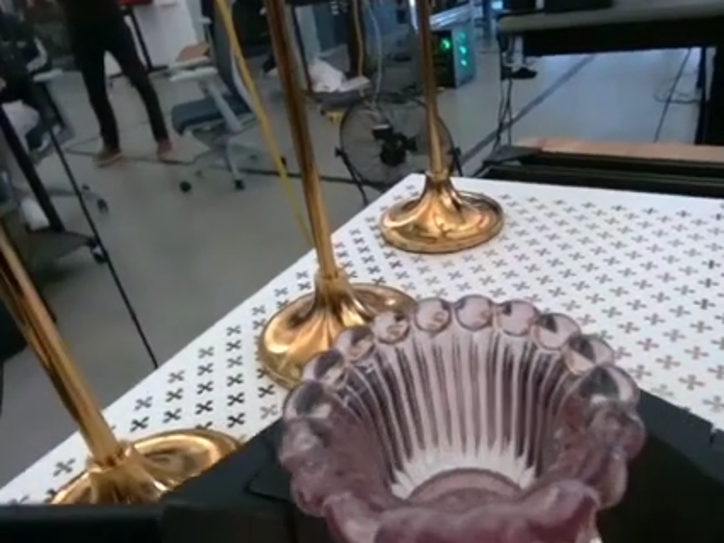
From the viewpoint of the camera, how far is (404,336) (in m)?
0.080

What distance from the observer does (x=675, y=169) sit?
0.603m

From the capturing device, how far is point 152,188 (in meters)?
3.601

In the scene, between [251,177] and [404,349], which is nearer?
[404,349]

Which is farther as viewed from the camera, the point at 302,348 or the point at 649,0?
the point at 649,0

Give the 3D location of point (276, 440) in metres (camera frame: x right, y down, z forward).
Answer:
(-0.011, 0.022, 0.074)

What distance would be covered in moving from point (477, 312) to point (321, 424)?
0.028 m

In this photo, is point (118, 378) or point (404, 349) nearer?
point (404, 349)

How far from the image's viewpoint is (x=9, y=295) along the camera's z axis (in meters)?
0.121

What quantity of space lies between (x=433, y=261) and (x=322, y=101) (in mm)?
4342

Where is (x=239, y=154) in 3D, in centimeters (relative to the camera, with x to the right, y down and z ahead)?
(-77.0, -74.6, 360.3)

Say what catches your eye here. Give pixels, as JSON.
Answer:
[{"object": "pink glass holder", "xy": [457, 419]}]

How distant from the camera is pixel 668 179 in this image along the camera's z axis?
579mm

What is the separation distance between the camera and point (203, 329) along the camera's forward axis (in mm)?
2054

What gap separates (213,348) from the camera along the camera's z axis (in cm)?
23.3

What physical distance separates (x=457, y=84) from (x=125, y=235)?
9.623 ft

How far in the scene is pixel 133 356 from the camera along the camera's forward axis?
6.577 ft

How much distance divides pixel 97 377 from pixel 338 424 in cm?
207.7
